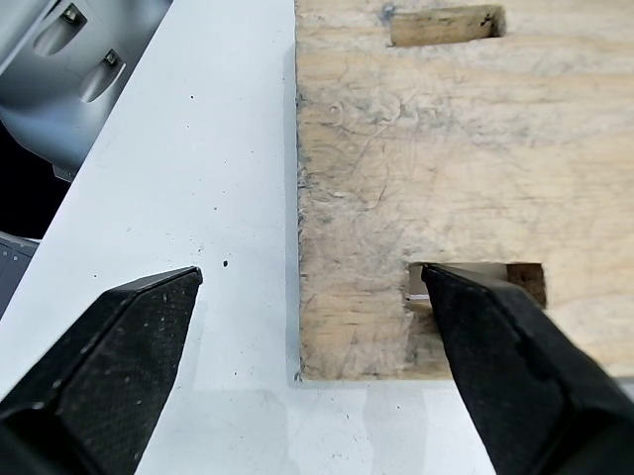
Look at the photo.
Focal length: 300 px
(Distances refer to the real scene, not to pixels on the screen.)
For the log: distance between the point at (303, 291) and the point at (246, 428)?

53 mm

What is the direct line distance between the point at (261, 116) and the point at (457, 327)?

119 mm

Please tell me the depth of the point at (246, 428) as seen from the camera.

104 mm

